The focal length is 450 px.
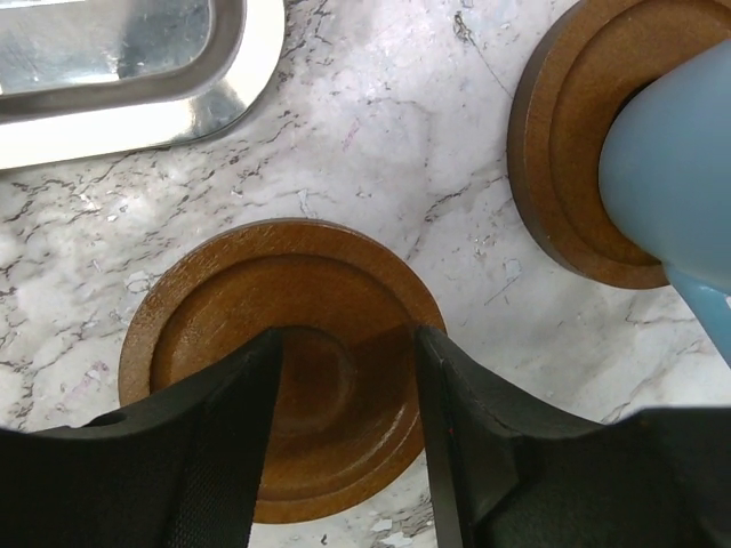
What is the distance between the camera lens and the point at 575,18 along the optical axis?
0.14m

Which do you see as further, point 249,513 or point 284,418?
point 284,418

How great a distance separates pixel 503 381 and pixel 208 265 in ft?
0.29

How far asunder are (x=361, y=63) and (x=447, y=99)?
0.03m

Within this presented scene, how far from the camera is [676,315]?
189mm

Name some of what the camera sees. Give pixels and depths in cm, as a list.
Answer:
- empty brown saucer (286, 297): 13.9 cm

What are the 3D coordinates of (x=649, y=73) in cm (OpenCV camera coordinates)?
(9.5, -7.0, 15.0)

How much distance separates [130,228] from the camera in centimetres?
13.8

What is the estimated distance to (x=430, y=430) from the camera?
110mm

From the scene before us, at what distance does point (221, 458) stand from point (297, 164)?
0.302 feet

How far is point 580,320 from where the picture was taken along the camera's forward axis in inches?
7.08

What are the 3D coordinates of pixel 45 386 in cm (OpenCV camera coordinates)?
(-10.5, 3.4, 14.3)

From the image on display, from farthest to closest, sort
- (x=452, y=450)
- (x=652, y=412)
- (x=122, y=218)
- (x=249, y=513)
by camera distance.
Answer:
(x=122, y=218) > (x=249, y=513) > (x=452, y=450) > (x=652, y=412)

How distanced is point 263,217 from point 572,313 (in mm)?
125

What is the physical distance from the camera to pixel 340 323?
145 millimetres

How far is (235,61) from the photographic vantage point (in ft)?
0.41

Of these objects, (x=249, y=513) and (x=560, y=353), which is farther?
(x=560, y=353)

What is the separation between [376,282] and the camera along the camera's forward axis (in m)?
0.14
